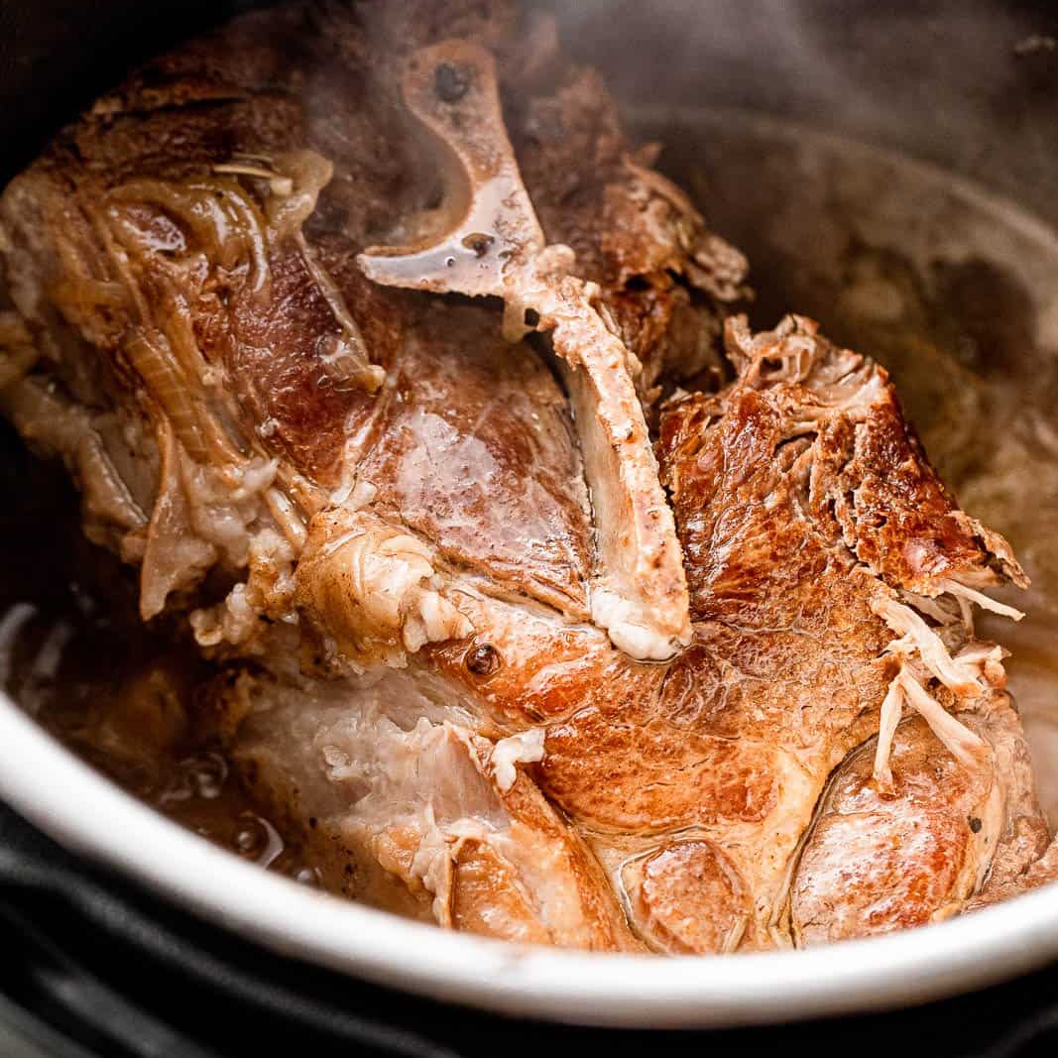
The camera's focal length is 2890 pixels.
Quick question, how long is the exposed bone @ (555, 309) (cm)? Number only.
13.2
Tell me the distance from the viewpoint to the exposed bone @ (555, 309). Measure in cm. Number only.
58.3
